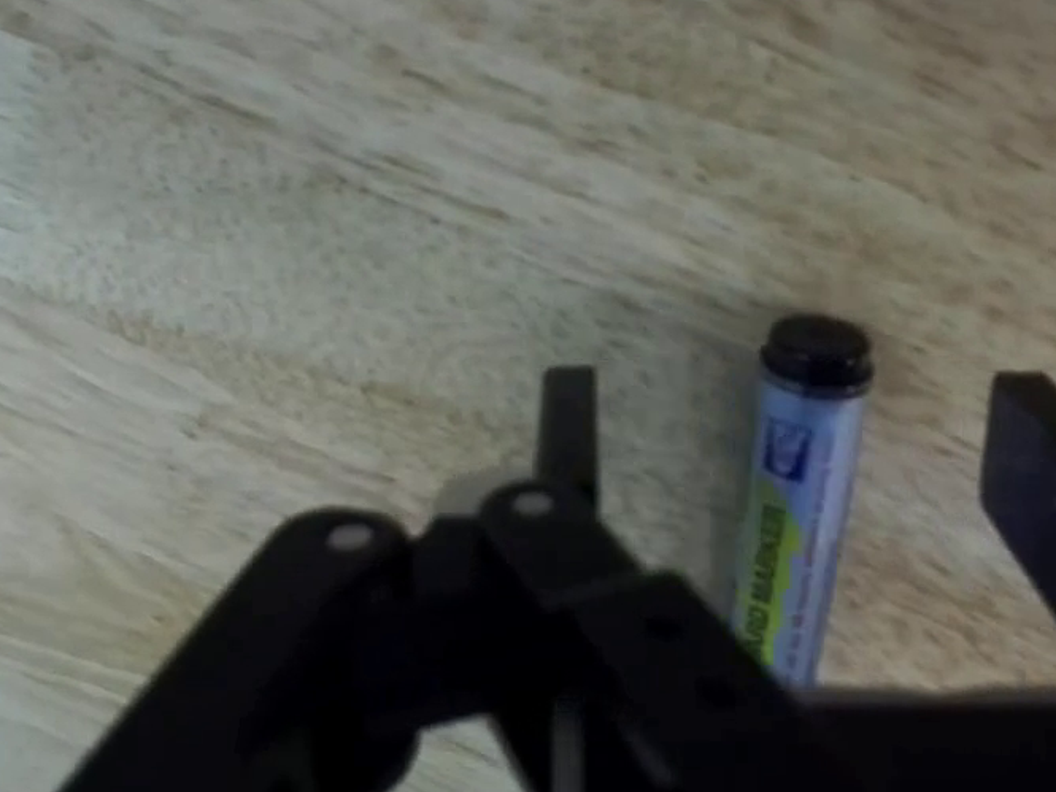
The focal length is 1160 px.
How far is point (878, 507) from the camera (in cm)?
20.9
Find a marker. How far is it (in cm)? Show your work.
Position in the image: (818, 346)
Opposite edges: (751, 490), (847, 507)
Apparent size = √((847 - 751)² + (507 - 490)²) = 97 px
True size ≈ 1.7 cm
Distance = focal length × true size / apparent size = 1160 × 1.7 / 97 = 20.3 cm
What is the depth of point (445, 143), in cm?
19.8
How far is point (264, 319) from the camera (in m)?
0.22
